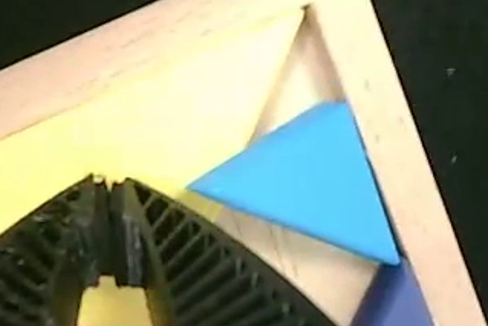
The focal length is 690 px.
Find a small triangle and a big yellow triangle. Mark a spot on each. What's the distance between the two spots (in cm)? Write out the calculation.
Small triangle: at (302, 178), depth ≈ 12.7 cm
Big yellow triangle: at (172, 123), depth ≈ 12.6 cm
Offset in the image plane ≈ 2.6 cm
Depth offset = 12.7 − 12.6 = 0.1 cm
Straight-line distance = √(offset in the image plane² + depth offset²) = √(2.6² + 0.1²) = 2.6 cm
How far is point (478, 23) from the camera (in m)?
0.133
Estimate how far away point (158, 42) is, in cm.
12.3
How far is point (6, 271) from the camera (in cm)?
10.0
